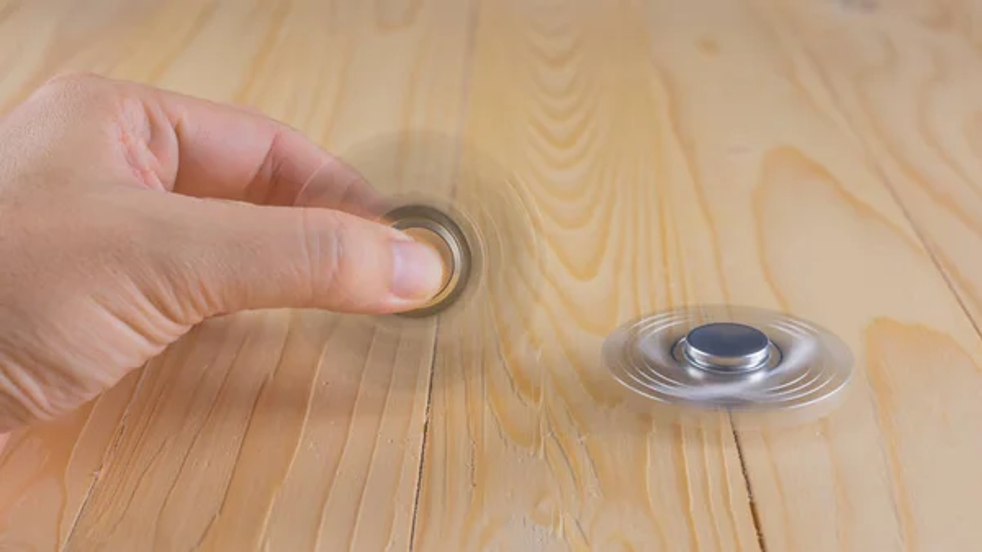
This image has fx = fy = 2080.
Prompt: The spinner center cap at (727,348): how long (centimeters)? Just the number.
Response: 2.2

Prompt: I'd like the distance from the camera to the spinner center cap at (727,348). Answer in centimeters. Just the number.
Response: 52.5

